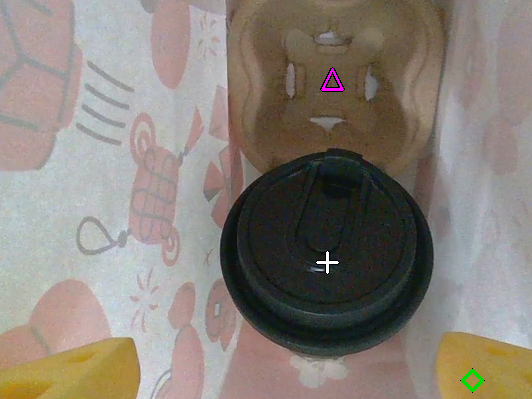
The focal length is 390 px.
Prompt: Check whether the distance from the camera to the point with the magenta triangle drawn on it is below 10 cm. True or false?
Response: False.

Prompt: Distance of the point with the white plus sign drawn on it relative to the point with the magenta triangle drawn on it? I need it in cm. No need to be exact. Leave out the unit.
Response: 12

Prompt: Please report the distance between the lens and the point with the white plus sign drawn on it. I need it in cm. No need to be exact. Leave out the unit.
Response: 15

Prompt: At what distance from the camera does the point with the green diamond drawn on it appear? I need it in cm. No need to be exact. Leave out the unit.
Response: 8

